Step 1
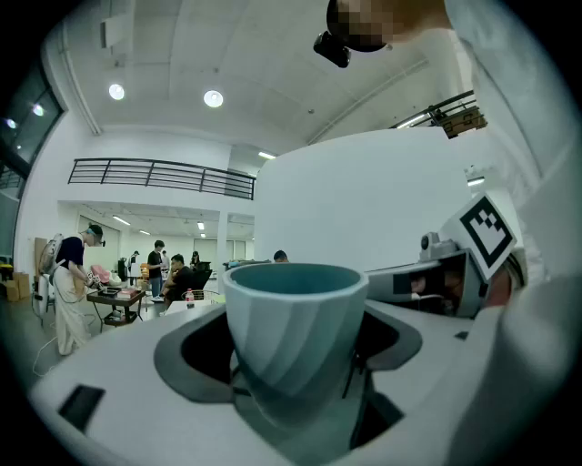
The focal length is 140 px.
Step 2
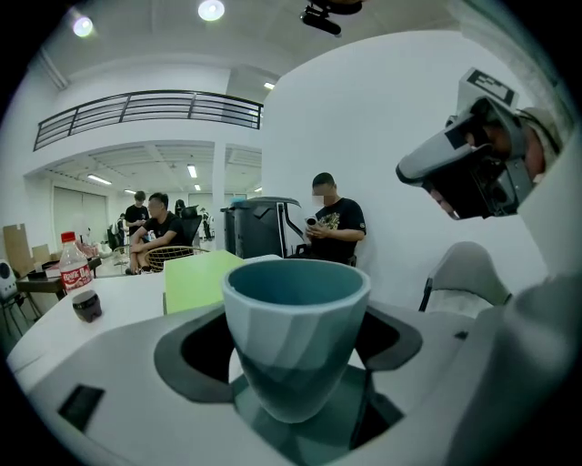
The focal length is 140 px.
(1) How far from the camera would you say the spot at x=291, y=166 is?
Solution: 1.78 m
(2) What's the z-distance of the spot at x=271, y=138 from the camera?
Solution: 2.20 m
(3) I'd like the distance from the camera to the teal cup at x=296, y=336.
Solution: 0.06 m
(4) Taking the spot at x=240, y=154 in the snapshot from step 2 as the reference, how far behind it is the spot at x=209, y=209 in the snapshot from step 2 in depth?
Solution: 2.99 m
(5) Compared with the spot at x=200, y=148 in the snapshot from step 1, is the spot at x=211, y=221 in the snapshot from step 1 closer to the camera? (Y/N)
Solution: N
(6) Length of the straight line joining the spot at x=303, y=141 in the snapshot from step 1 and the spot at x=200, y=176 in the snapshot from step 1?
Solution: 4.32 m
